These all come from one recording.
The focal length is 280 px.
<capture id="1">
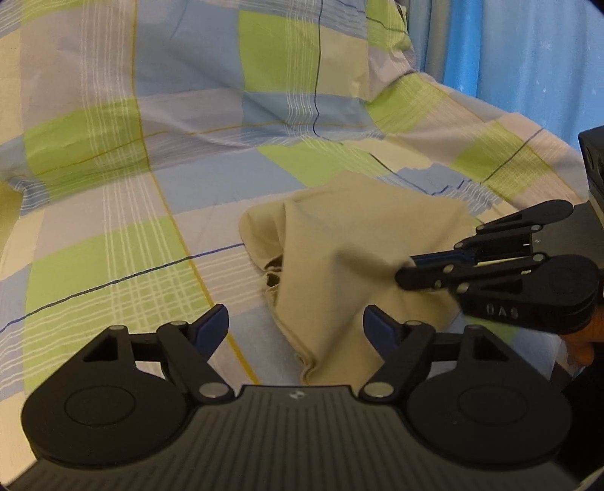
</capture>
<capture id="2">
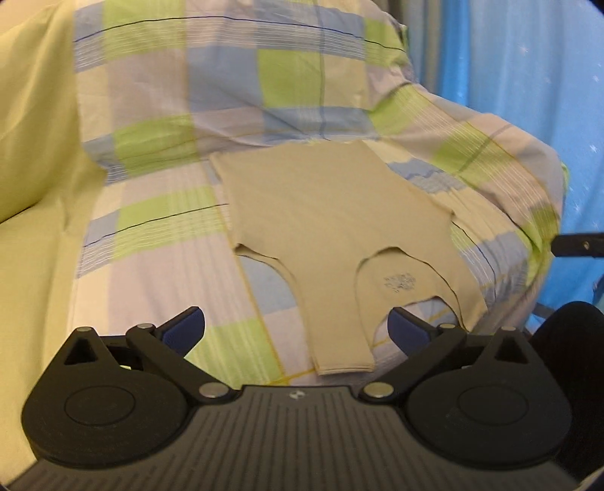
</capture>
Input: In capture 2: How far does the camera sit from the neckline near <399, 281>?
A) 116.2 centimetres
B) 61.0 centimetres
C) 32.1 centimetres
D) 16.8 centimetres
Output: C) 32.1 centimetres
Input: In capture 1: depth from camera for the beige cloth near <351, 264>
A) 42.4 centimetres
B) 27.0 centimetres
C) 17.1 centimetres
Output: C) 17.1 centimetres
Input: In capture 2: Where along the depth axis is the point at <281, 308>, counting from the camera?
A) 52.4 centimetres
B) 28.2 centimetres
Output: B) 28.2 centimetres
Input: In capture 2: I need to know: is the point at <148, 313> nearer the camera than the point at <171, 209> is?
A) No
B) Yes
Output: B) Yes
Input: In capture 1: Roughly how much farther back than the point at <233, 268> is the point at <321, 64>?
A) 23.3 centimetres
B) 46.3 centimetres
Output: A) 23.3 centimetres
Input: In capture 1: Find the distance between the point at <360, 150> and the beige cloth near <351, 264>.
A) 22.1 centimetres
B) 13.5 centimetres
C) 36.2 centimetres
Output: C) 36.2 centimetres
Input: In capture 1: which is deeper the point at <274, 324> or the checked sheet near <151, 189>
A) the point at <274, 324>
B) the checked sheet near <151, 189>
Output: B) the checked sheet near <151, 189>
